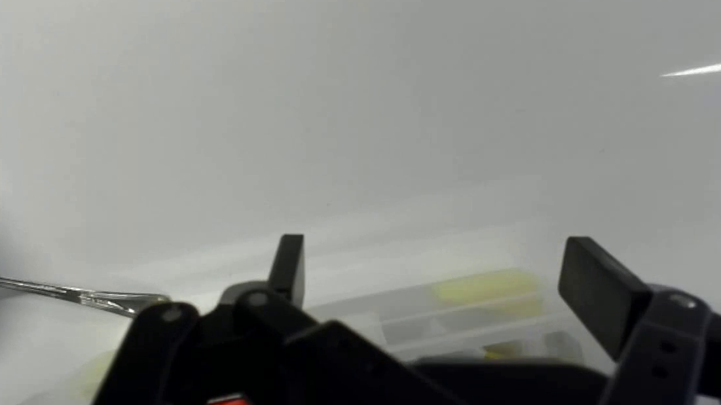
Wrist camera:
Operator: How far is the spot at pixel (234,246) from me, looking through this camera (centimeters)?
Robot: Roughly 30.3 centimeters
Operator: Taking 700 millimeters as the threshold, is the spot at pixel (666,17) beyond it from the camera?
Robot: No
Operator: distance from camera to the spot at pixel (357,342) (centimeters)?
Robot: Roughly 9.2 centimeters
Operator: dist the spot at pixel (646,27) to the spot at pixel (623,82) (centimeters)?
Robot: Roughly 3.4 centimeters
